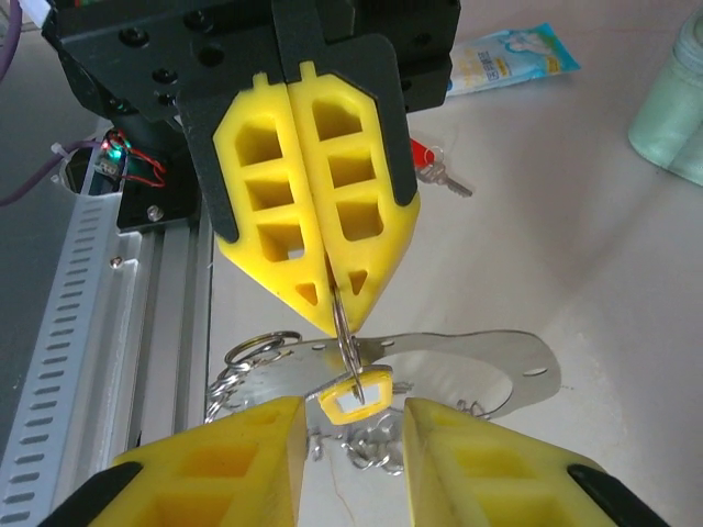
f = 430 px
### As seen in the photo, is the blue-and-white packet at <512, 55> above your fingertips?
Yes.

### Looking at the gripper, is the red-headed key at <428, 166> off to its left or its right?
My answer: right.

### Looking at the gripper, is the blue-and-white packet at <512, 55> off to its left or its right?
My answer: right.

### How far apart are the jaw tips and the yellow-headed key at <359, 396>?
3.3 centimeters in a straight line.

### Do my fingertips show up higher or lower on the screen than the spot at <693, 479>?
In the photo, the fingertips appear higher than the spot at <693, 479>.

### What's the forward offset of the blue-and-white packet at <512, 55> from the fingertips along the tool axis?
Close to 40.3 centimeters.

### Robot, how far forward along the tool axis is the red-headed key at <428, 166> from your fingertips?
Still 30.6 centimeters.

